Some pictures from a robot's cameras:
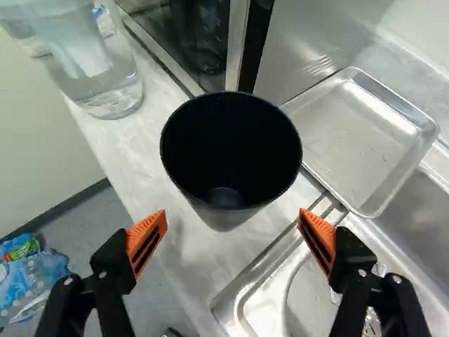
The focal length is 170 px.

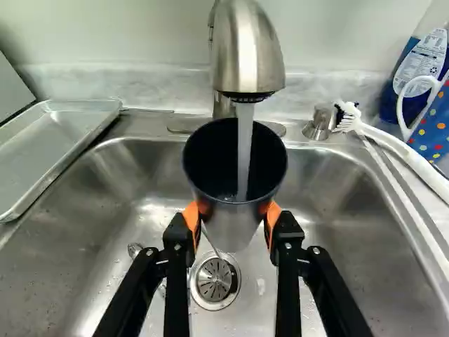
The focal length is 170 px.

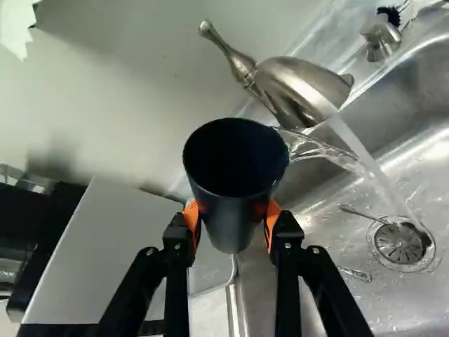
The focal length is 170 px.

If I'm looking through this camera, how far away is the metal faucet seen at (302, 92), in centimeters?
Roughly 14.8 cm from the viewpoint.
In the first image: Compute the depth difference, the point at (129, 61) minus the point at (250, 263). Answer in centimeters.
by 3.4 cm
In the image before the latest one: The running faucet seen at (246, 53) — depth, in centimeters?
10.1 cm.
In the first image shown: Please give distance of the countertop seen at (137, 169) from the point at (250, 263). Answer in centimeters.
Approximately 22.1 cm.
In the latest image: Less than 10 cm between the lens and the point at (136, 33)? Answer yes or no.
No.
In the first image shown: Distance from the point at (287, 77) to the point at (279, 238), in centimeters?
approx 24.3 cm
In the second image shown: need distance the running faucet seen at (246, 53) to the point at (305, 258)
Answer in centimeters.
About 14.2 cm, straight-line.
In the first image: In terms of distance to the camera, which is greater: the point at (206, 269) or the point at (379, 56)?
The point at (379, 56) is more distant.
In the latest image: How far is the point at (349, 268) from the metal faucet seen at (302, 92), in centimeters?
It comes to 43.7 cm.
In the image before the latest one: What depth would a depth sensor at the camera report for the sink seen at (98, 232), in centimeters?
Approximately 35.9 cm.
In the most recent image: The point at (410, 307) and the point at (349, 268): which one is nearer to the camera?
It's the point at (410, 307).
